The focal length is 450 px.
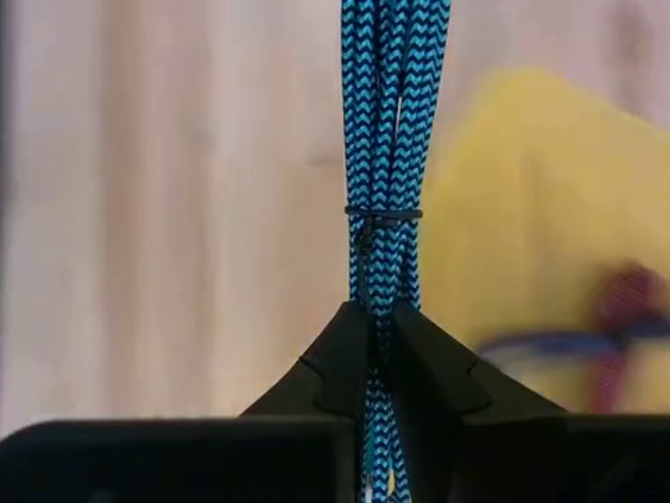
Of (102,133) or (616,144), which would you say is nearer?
(616,144)

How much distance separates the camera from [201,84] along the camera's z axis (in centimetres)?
27.6

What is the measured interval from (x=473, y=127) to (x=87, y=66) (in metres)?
0.242

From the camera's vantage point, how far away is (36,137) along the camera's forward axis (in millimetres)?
288

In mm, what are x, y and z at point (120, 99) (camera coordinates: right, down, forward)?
(-133, -94, 282)

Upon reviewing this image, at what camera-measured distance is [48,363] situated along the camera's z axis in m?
0.273

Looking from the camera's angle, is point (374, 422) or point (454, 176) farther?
point (454, 176)

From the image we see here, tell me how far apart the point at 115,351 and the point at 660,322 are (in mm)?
290

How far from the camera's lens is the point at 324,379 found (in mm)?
68

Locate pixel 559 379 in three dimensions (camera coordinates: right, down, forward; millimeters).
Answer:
(116, 66, 232)

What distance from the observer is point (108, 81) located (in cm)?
28.4

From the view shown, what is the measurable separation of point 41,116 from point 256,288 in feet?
0.590

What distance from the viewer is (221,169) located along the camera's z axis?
26.9 cm

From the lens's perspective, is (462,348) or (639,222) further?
(639,222)

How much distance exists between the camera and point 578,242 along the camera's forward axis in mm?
238

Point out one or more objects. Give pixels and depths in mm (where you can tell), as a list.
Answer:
- tie (385, 214)
- stretch (383, 302): 102 mm

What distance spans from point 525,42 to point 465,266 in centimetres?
13.1

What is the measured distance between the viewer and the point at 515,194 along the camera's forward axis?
0.803ft
